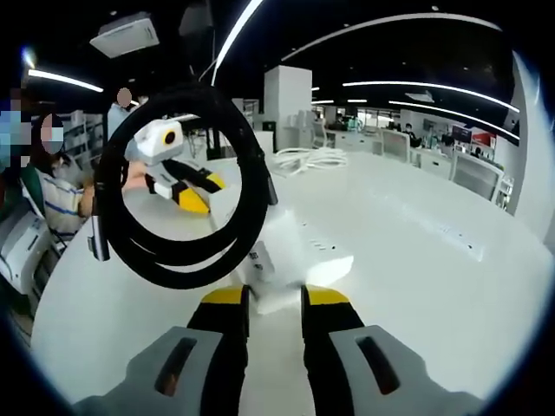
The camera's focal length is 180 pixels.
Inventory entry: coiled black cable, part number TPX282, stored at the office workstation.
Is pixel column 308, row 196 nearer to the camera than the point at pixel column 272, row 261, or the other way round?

It's the point at pixel column 272, row 261.

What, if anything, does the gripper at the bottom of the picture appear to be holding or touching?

A white object on the table

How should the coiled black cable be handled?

Gently, without kinking or sharply bending it

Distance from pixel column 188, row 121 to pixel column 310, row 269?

Looks like 0.763 meters.

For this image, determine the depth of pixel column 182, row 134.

Approximately 0.272 meters.

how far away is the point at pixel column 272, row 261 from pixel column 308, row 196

Estimated: 0.236 meters.

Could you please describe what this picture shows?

The picture shows a wide-angle view of an office in which a gripper with yellow-tipped fingers is positioned over a white table bearing a white object and cables, with another similar gripper device and people to the left.

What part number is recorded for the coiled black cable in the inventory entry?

The recorded part number is TPX282.

